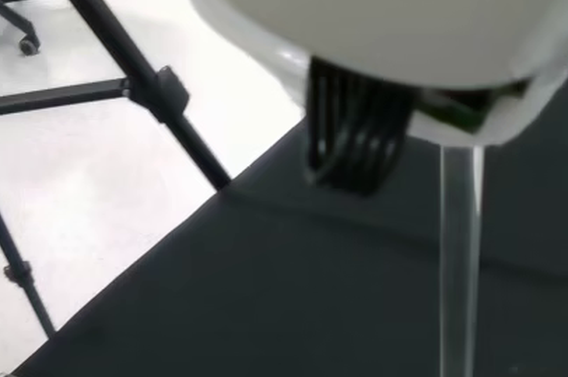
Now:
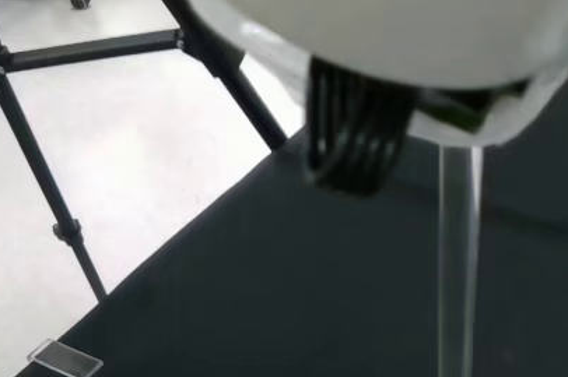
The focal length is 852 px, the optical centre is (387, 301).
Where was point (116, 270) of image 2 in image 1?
[67, 308]
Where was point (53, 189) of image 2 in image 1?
[4, 232]
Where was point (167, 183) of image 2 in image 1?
[118, 225]
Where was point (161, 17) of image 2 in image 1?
[107, 67]
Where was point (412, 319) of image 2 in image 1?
[348, 345]
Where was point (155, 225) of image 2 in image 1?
[107, 266]
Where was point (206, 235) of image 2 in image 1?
[154, 271]
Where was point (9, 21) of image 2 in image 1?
out of view
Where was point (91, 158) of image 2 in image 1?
[41, 201]
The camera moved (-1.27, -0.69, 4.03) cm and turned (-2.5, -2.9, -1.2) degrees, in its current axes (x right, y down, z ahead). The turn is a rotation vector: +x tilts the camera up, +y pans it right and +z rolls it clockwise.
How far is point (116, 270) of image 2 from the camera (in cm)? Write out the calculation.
Same point in image 1: (67, 308)
Lens distortion: small
With the camera's turn undone = (67, 308) rotated by (2.5, 2.9, 1.2) degrees = (115, 265)
Parallax in y = 265 - 270 = -5 px, too small to triangulate
Estimated depth ~ 173.2 cm
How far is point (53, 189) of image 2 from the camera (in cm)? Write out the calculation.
Same point in image 1: (4, 232)
Lens distortion: small
With the camera's turn undone = (4, 232) rotated by (2.5, 2.9, 1.2) degrees = (55, 189)
Parallax in x = 55 - 53 = 2 px, too small to triangulate
Estimated depth ~ 105.3 cm
